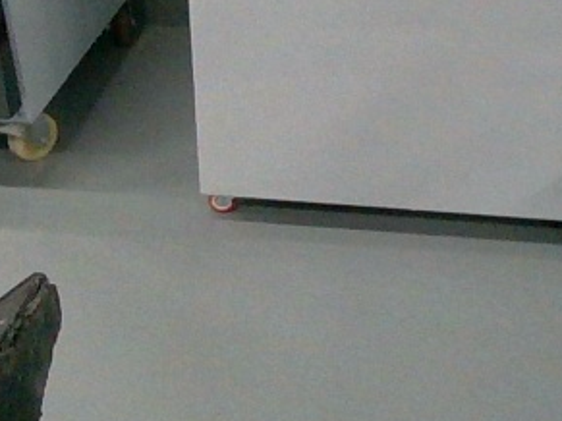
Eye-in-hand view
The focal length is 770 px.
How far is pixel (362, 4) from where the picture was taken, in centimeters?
Around 74.5 centimeters.
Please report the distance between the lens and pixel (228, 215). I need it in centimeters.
Around 92.5 centimeters.
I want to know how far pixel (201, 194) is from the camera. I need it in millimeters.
Around 954 millimeters.
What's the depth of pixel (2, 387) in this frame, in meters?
Around 0.086 meters.
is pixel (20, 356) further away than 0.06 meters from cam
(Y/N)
Y.
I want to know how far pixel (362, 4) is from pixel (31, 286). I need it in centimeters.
Around 69.1 centimeters.
